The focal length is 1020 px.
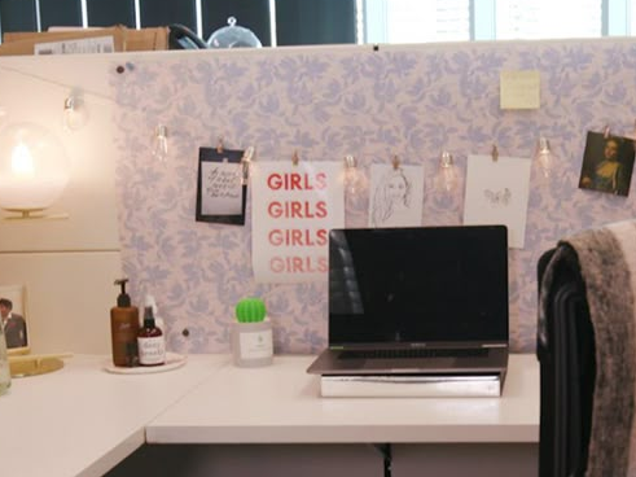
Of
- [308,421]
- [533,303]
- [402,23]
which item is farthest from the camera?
[402,23]

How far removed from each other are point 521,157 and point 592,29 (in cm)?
378

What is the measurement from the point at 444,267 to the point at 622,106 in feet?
1.52

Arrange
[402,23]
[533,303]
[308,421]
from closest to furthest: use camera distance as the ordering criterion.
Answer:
1. [308,421]
2. [533,303]
3. [402,23]

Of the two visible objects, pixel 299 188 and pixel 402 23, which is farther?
pixel 402 23

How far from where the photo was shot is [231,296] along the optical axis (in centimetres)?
206

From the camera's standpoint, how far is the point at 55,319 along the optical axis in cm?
213

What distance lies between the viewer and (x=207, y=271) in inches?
81.1

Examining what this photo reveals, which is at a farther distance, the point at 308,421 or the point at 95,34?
the point at 95,34

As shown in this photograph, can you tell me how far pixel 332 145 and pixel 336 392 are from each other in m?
0.54

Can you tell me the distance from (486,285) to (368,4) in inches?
206

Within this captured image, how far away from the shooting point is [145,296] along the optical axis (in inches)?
82.2

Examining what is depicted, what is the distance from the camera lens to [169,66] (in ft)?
6.73

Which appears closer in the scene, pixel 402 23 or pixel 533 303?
pixel 533 303

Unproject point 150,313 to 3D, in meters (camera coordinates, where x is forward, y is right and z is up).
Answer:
(1.97, -0.32, -0.14)

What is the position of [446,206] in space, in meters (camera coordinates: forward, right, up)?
(1.97, 0.25, 0.06)

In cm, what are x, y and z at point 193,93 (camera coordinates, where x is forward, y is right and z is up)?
(205, -25, 29)

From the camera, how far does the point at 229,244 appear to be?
205 centimetres

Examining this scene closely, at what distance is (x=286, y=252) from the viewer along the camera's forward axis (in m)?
2.02

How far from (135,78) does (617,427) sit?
1.44 meters

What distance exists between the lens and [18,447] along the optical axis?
146 centimetres

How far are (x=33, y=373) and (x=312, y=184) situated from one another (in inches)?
25.4

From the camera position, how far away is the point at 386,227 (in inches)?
76.2
